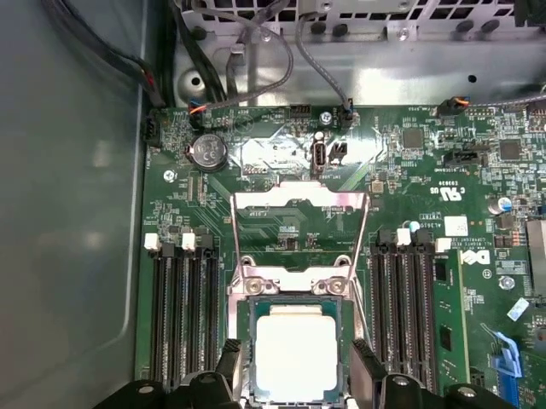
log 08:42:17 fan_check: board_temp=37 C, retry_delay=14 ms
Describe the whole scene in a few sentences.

A green circuit board full of small components sits inside a metal chassis, with a processor in an open socket near the bottom centre. Dark memory slots stand on both sides of the socket, and cables run along the top. Black gripper parts show at the bottom edge.

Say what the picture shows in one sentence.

It shows a close view of a computer motherboard in a metal case, with black gripper parts at the bottom edge.

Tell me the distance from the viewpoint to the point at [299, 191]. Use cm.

14.9 cm

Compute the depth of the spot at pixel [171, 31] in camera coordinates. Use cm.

23.1 cm

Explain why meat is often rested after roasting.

Resting lets the juices settle back through the meat, so less runs out when it is carved.

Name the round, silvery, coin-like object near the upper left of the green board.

A coin cell battery

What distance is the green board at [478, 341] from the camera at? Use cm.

18.6 cm

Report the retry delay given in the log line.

14 ms

